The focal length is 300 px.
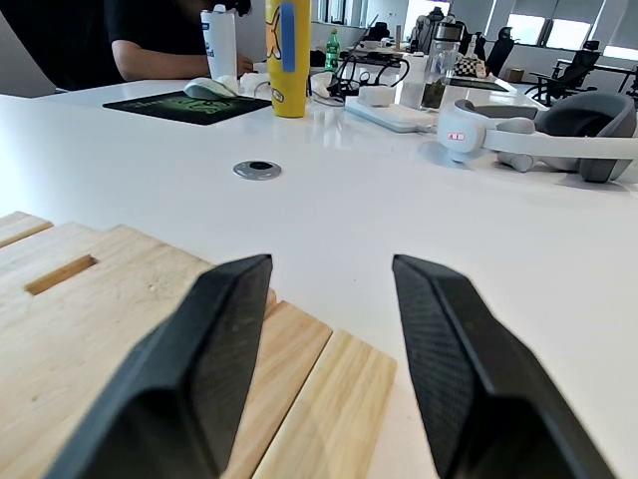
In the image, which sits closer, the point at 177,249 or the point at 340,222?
the point at 177,249

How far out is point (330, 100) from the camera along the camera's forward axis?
32.21 inches

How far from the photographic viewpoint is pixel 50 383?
0.120 m

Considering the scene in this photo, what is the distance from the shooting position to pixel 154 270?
179 mm

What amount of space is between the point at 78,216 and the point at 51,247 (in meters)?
0.088

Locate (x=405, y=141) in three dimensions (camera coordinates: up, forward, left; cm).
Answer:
(20.1, 54.2, -14.6)

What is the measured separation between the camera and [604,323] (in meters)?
0.200

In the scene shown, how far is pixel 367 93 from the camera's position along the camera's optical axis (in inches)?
24.84

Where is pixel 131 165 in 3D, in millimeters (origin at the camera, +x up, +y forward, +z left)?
(106, 364, 231)

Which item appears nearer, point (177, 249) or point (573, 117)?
point (177, 249)

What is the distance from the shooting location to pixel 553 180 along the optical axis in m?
0.419

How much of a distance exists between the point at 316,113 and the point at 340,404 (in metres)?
0.674

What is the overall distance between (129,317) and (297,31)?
22.77 inches

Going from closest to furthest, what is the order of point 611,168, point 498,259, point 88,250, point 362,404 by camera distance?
point 362,404, point 88,250, point 498,259, point 611,168

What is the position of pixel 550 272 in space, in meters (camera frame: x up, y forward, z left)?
(-0.015, 0.242, -0.181)

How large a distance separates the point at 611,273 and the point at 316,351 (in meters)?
0.262

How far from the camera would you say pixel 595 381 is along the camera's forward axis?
0.164 metres

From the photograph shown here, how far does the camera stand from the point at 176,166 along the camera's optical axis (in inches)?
14.60

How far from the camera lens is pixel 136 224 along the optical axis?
25.9 centimetres

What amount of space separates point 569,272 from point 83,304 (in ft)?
1.093

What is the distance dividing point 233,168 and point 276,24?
0.347 meters

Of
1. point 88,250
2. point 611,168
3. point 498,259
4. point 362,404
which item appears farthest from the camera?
point 611,168

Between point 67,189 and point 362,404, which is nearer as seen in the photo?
point 362,404
